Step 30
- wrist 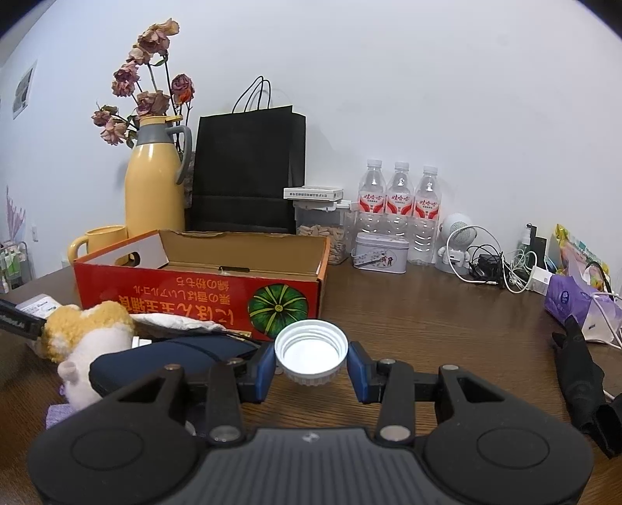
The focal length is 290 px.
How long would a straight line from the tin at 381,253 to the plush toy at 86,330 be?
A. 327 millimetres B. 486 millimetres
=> B
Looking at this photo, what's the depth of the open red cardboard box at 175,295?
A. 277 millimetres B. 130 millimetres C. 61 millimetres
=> A
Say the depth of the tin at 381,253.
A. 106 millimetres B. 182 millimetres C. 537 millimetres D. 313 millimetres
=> C
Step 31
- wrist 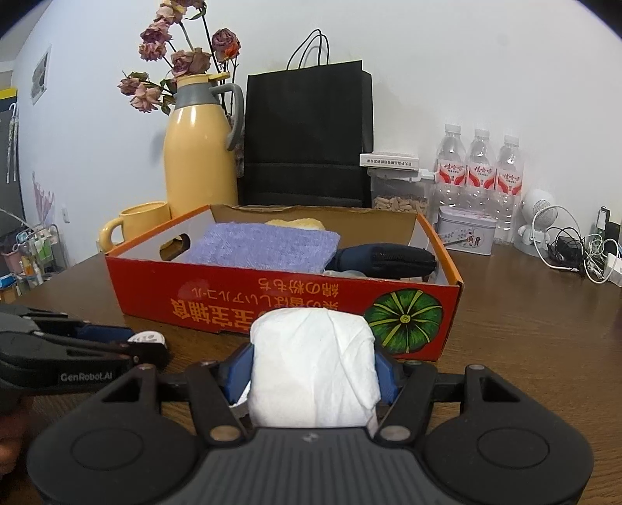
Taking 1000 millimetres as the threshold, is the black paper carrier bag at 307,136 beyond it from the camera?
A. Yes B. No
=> B
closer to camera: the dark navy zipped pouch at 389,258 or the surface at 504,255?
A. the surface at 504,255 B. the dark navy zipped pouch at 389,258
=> B
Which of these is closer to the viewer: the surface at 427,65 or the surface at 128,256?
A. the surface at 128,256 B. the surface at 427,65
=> A
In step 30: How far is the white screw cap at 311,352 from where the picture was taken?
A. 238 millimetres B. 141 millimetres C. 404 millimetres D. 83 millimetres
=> B
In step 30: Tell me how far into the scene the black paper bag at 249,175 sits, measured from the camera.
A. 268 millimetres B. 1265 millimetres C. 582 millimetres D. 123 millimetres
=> C
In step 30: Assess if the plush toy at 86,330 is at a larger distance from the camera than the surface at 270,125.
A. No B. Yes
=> A
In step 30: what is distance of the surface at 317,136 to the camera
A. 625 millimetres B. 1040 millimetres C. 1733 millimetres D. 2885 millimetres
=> A
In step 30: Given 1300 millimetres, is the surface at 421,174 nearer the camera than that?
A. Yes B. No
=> A
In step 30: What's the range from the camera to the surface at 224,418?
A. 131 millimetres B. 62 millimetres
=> B
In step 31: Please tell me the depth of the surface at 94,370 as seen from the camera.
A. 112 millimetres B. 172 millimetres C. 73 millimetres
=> A
